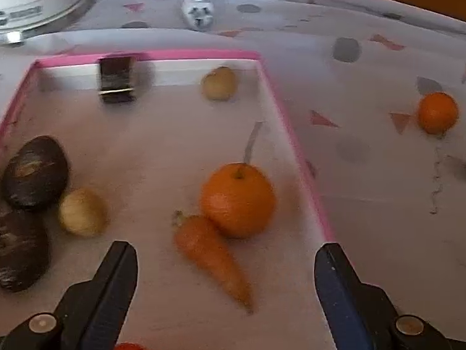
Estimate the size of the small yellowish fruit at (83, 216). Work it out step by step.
Physical span ≈ 2.7 cm
Opposite edges: (79, 188), (86, 238)
Span in the image = √((86 − 79)² + (238 − 188)²) = 50 px
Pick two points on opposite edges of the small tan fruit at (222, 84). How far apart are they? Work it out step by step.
Physical span ≈ 2.9 cm
Opposite edges: (201, 84), (238, 84)
Span in the image = 238 − 201 = 37 px
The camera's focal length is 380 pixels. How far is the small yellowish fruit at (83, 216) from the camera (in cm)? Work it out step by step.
Distance = focal length × physical span / span in the image = 380 × 2.7 / 50 = 20.5 cm
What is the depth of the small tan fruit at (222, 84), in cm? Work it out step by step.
Distance = focal length × physical span / span in the image = 380 × 2.9 / 37 = 29.8 cm
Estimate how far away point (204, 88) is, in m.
0.289
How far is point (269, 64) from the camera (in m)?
0.343
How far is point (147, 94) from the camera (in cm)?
29.6
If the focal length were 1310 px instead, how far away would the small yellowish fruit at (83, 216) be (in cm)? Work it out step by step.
Distance = focal length × physical span / span in the image = 1310 × 2.7 / 50 = 70.7 cm
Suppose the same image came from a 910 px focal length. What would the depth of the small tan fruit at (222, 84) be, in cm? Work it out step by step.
Distance = focal length × physical span / span in the image = 910 × 2.9 / 37 = 71.3 cm
